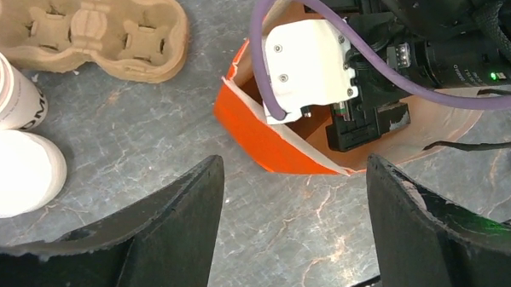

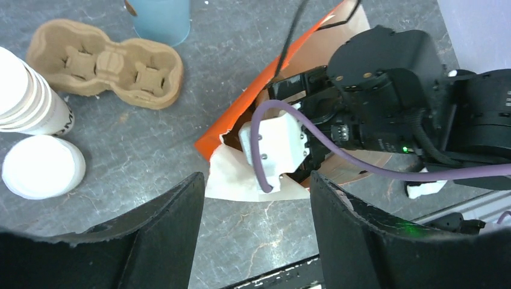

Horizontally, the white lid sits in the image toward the left.
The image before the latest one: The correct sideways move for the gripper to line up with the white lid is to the left.
